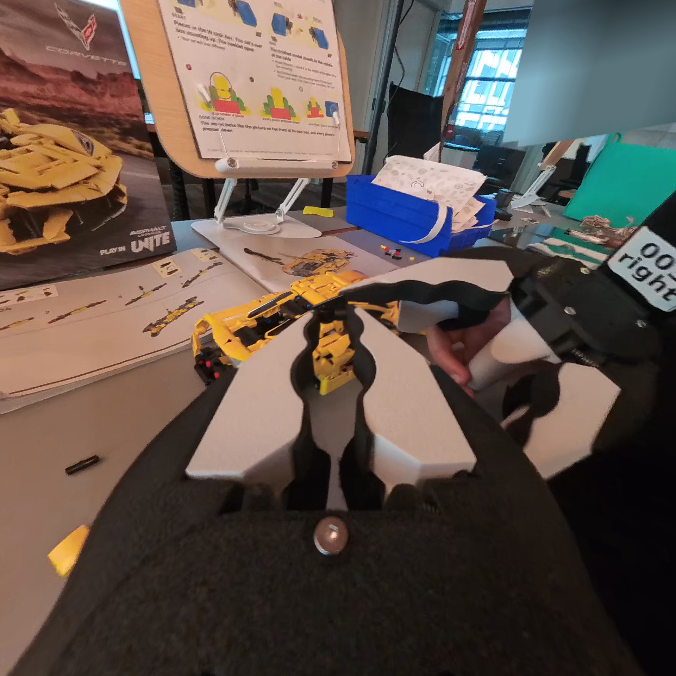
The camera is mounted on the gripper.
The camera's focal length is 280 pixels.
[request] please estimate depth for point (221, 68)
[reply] Estimated at 38.4 cm.
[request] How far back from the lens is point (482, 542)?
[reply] It's 4.9 cm away.
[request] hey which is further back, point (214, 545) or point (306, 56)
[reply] The more distant is point (306, 56).
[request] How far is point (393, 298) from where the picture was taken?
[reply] About 15.6 cm from the camera.
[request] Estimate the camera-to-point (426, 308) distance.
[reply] Estimated at 17.7 cm.
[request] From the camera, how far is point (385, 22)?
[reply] Approximately 400.3 cm.
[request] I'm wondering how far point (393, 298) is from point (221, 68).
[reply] Best guess: 45.2 cm.
